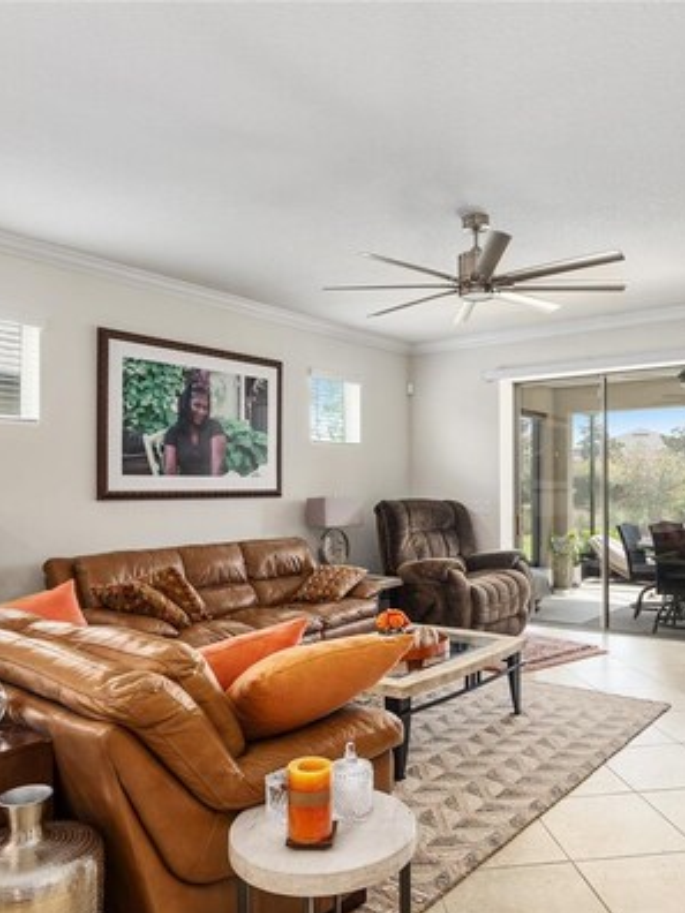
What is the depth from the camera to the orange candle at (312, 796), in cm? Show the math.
Edge pixels: (309, 756), (310, 847)
Physical span across the line of sight ≈ 18.2 cm
Span in pixels = √((310 - 309)² + (847 - 756)²) = 91 px
Focal length ≈ 720 px
Distance = focal length · physical span / span in pixels = 720 · 18.2 / 91 = 144.0 cm
